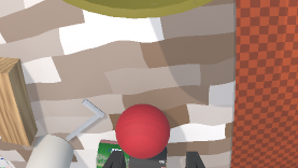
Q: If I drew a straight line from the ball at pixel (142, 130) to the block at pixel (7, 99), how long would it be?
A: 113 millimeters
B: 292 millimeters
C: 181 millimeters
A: A: 113 millimeters
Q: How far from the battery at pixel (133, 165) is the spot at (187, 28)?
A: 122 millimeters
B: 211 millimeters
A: A: 122 millimeters
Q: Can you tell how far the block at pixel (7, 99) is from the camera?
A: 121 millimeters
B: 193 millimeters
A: B: 193 millimeters
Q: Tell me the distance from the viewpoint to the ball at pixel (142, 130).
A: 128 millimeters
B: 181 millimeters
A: B: 181 millimeters
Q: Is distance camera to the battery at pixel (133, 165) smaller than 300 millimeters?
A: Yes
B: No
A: A: Yes
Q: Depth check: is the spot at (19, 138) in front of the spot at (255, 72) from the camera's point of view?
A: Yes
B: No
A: A: Yes
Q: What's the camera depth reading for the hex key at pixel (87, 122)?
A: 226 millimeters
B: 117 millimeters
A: A: 226 millimeters
